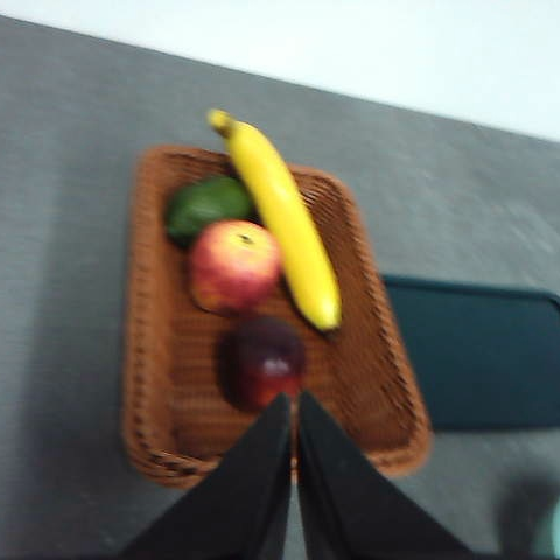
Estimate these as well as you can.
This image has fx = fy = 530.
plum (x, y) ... <263, 359>
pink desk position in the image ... No pink desk visible
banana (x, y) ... <287, 216>
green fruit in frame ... Yep
